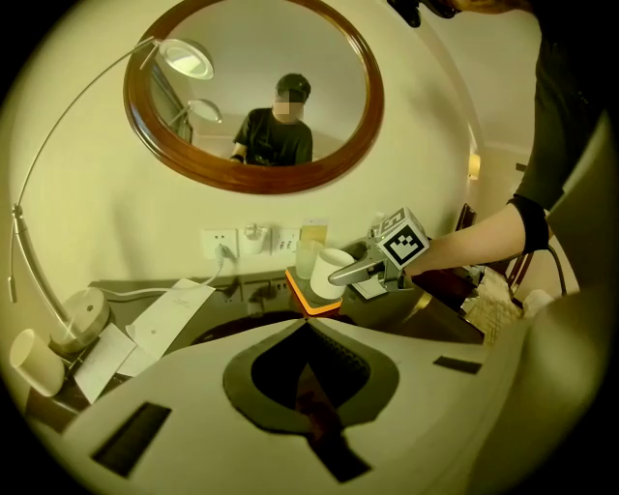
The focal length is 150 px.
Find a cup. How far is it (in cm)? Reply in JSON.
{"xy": [325, 287], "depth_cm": 30.6}
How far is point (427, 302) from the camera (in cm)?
38.7
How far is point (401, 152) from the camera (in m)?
0.523
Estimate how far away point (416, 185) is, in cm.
65.4
